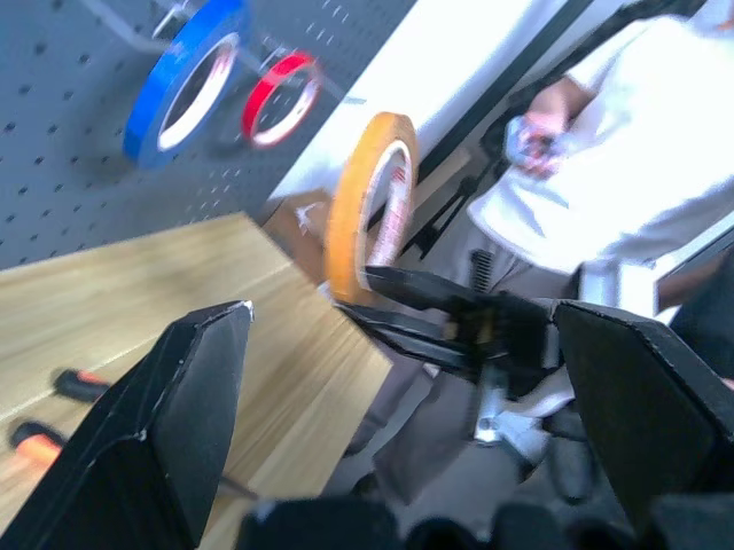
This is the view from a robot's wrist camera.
* **camera depth of the spot at pixel (171, 97) (centimeters):** 22.1
* **proximity winner the spot at pixel (100, 213) vs the spot at pixel (373, 178):** spot at pixel (373, 178)
* **Distance (the spot at pixel (10, 413), the spot at pixel (518, 298)) (centimeters):** 29.8
* **sensor-to-spot at pixel (10, 413) distance (centimeters):** 26.7
